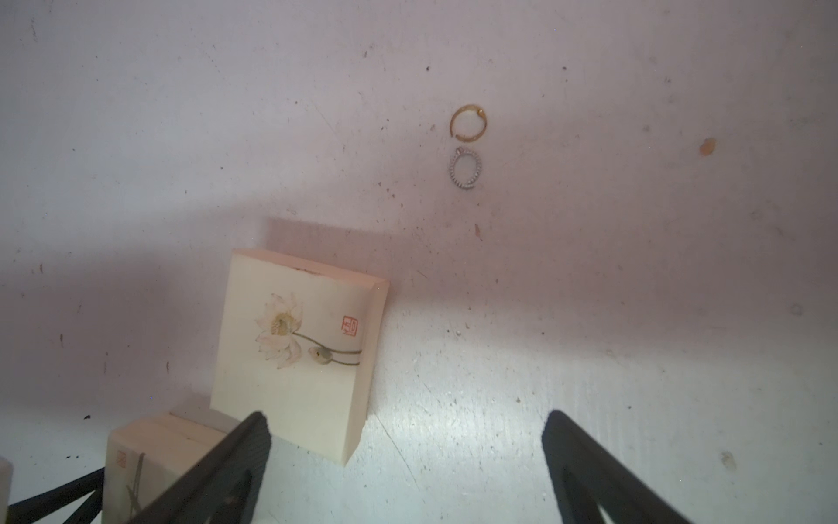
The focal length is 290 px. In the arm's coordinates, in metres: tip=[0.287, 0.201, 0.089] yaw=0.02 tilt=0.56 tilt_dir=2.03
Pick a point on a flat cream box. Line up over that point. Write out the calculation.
Flat cream box: pixel (295, 345)
Going straight down, the gripper lands at: (444, 359)
Offset right in the image ≈ -0.076 m
Offset up in the image ≈ 0.011 m
Image right, in the arm's axes = (cos(yaw), sin(yaw)) = (cos(0.02), sin(0.02)) = (1.000, 0.020)
Image up, in the arm's axes = (-sin(yaw), cos(yaw)) = (-0.020, 1.000)
Move = offset right * image right + offset up * image up = -0.076 * (1.000, 0.020) + 0.011 * (-0.020, 1.000) = (-0.076, 0.009) m
Goal = tip + move = (0.287, 0.201) + (-0.076, 0.009) = (0.211, 0.210) m
Length of the move = sqrt((-0.076)^2 + 0.009^2) = 0.077 m
Lined up before the move (within 0.02 m)? 0.077 >= 0.02, so no
